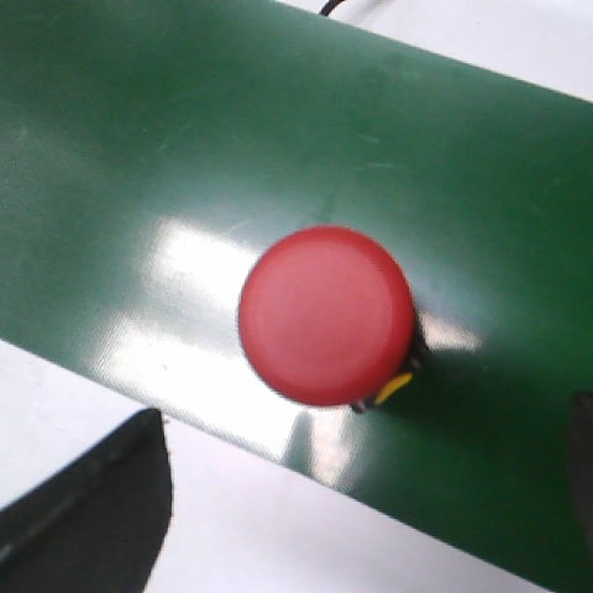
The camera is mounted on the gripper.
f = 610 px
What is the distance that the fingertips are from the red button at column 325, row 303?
31 mm
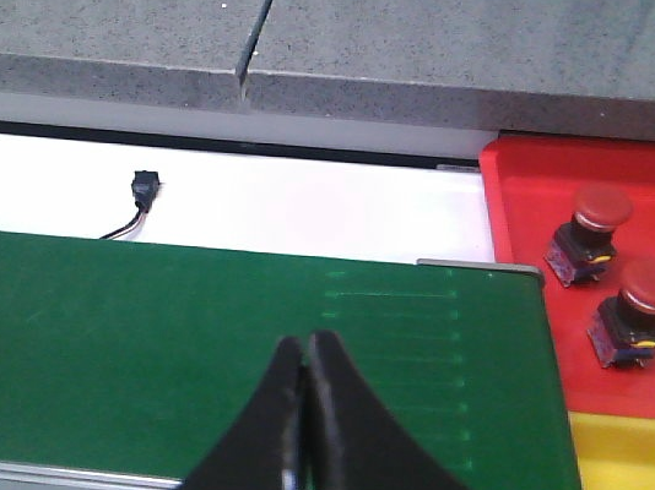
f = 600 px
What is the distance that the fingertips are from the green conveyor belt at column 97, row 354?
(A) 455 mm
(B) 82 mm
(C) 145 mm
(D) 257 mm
D
